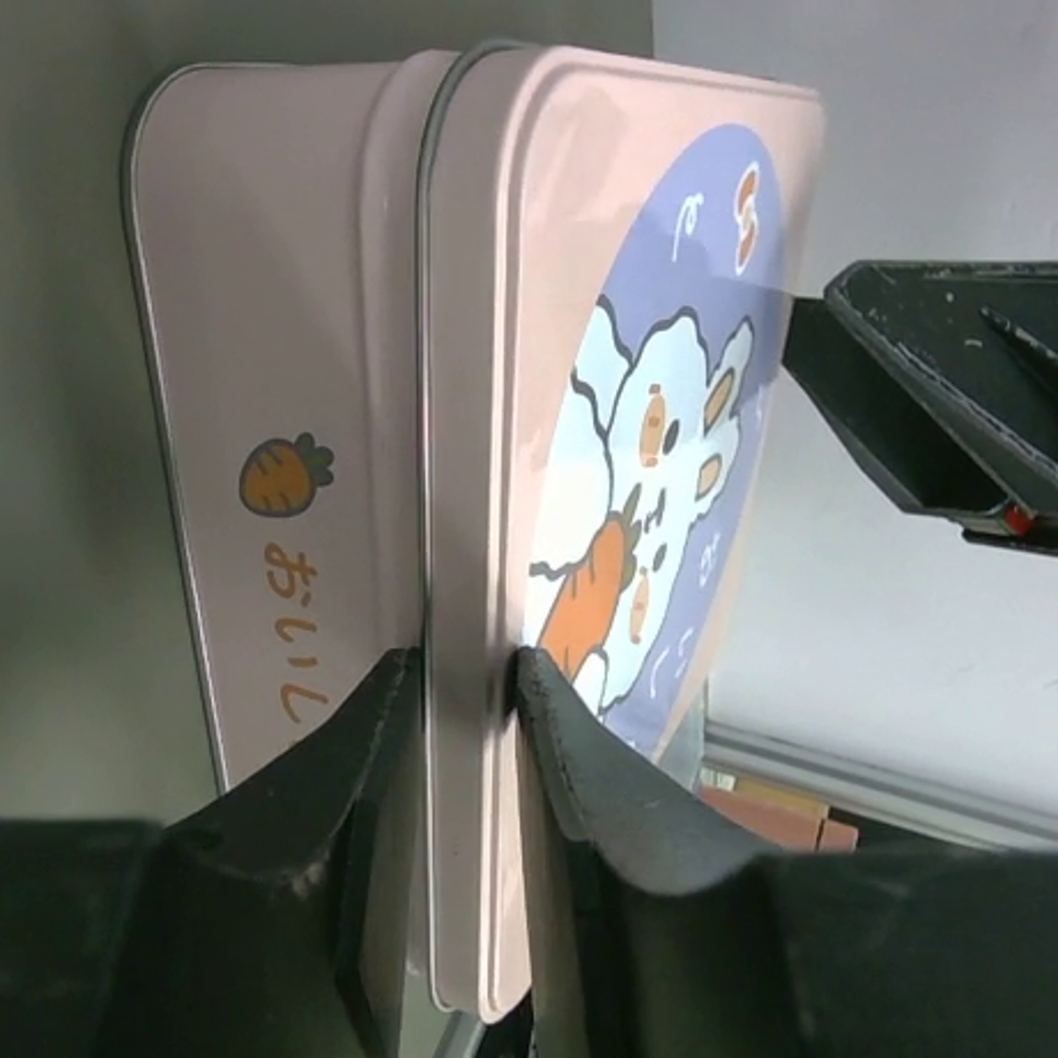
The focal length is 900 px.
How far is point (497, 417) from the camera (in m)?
0.114
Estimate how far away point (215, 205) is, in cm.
12.1
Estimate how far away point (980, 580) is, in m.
0.541
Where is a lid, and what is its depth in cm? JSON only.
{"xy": [615, 217], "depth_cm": 12.9}
